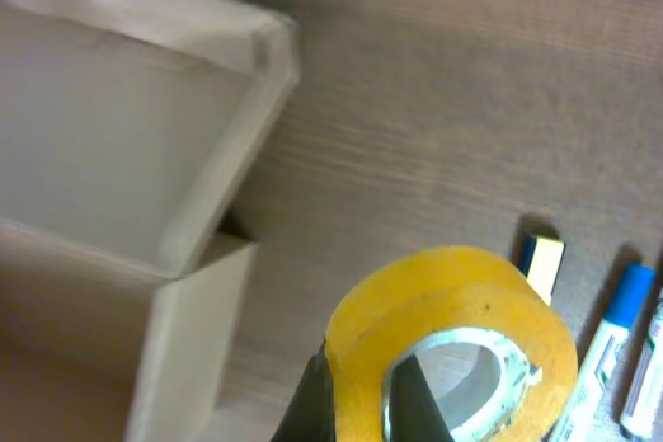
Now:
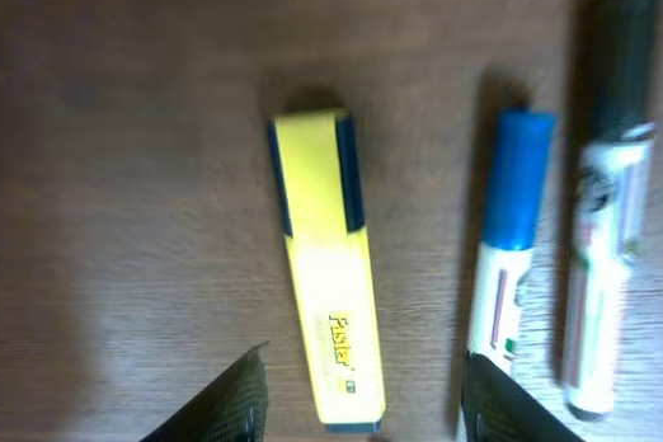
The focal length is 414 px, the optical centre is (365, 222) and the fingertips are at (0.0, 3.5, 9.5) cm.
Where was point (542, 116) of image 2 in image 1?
[650, 269]
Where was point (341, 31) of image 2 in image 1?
[569, 208]
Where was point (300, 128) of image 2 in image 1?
[549, 244]
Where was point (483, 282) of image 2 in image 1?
[599, 339]
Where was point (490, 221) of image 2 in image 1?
[611, 310]
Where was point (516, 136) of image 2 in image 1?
[633, 274]
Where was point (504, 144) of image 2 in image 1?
[627, 276]
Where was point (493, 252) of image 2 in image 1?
[609, 324]
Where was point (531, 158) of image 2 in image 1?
[639, 286]
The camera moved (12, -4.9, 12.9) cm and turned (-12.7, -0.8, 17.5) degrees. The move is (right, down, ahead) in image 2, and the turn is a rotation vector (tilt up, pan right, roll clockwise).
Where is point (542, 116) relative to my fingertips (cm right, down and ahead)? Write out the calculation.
In image 1: (650, 269)
Lens distortion: small
Corrected for the turn = (650, 269) rotated by (12.7, 0.8, -17.5) degrees = (652, 86)
Disparity in x = 652 - 542 = 110 px
Pixels from centre = 652 - 365 = 287 px
Depth = (focal length · move right - pixels from centre · move ahead) / disparity = (414 · 12 - 287 · 12.9) / 110 = (4968 - 3702.3) / 110 = 1265.7 / 110 = 11.5 cm
Right of the camera = (x - centre x) · depth / focal length = (542 - 365) · 11.5 / 414 = 4.9 cm
Down from the camera = (y - centre y) · depth / focal length = (116 - 222) · 11.5 / 414 = -2.9 cm
From the fingertips = (right, down, depth) - fingertips = (4.9, -2.9, 11.5) - (0.0, 3.5, 9.5) = (4.9, -6.4, 2.0) cm
Would closing now pinch that exact spot? no
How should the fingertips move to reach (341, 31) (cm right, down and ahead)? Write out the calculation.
In image 1: (569, 208)
Lens distortion: small
Corrected for the turn = (569, 208) rotated by (12.7, 0.8, -17.5) degrees = (558, 48)
Disparity in x = 558 - 341 = 217 px
Pixels from centre = 558 - 365 = 193 px
Depth = (focal length · move right - pixels from centre · move ahead) / disparity = (414 · 12 - 193 · 12.9) / 217 = (4968 - 2489.7) / 217 = 2478.3 / 217 = 11.4 cm
Right of the camera = (x - centre x) · depth / focal length = (341 - 365) · 11.4 / 414 = -0.7 cm
Down from the camera = (y - centre y) · depth / focal length = (31 - 222) · 11.4 / 414 = -5.3 cm
From the fingertips = (right, down, depth) - fingertips = (-0.7, -5.3, 11.4) - (0.0, 3.5, 9.5) = (-0.7, -8.8, 1.9) cm
Would closing now pinch that exact spot? no
